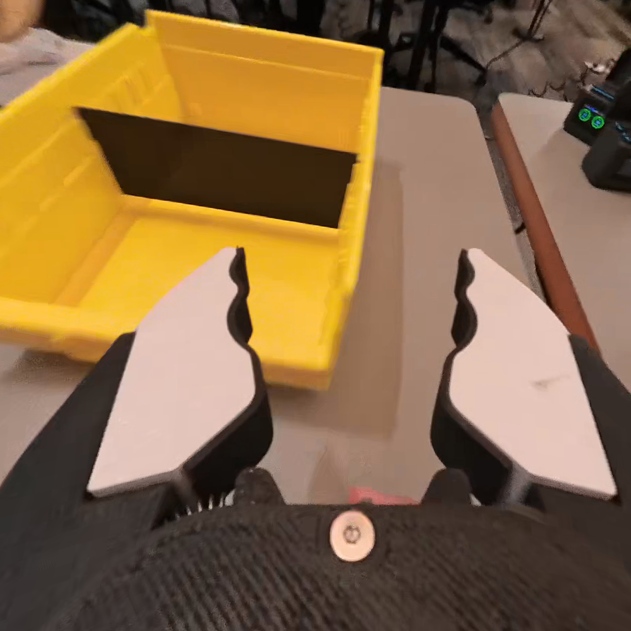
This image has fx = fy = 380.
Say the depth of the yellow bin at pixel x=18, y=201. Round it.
Approx. 24 centimeters.

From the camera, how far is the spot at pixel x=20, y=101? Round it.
Approx. 23 centimeters.

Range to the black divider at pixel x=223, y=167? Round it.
Approx. 28 centimeters.

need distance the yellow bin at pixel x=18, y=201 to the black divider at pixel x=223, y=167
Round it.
Approx. 12 centimeters.

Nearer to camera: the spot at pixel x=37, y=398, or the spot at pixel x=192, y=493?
The spot at pixel x=192, y=493.

